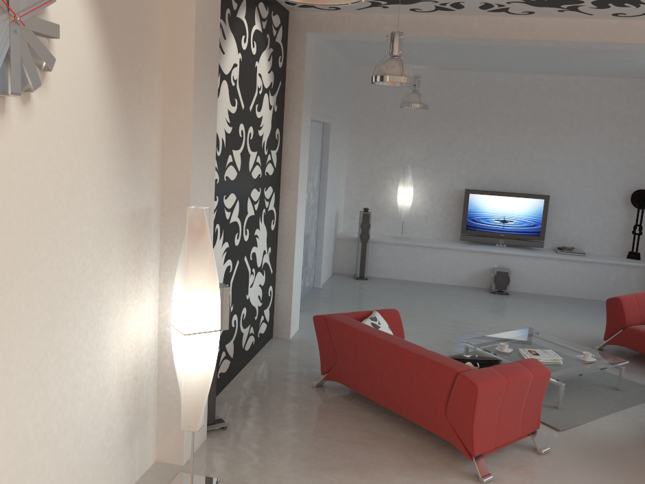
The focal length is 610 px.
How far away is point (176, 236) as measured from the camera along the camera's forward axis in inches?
152

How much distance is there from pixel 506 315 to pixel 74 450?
644cm

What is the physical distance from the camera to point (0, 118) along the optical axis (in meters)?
2.43

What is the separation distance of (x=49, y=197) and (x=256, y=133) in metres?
3.01

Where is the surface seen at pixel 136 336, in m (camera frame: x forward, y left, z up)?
(3.70, 1.13, -0.58)

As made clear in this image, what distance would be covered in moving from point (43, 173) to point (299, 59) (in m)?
4.07

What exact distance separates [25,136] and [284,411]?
3.17m

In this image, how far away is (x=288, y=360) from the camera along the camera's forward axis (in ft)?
20.2

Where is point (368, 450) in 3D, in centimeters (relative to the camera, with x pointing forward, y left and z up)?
(445, -34, -152)

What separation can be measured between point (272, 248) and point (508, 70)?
5.50 metres

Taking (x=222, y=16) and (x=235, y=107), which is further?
(x=235, y=107)

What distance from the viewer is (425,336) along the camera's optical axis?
721cm

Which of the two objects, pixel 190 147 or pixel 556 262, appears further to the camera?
pixel 556 262

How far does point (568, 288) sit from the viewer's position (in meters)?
9.67

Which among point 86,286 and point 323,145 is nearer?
point 86,286

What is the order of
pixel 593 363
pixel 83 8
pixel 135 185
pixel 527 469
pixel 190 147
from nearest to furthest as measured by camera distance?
1. pixel 83 8
2. pixel 135 185
3. pixel 190 147
4. pixel 527 469
5. pixel 593 363

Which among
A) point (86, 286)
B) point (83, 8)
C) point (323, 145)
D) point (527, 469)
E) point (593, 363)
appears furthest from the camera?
point (323, 145)

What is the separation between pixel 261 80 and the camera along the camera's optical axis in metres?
5.60

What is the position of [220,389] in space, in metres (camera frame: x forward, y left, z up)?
(5.28, 0.88, -1.27)

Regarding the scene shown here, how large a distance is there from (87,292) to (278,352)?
3.42 meters

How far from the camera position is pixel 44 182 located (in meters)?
2.73

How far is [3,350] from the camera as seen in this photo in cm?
257

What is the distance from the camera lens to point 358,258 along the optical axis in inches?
392
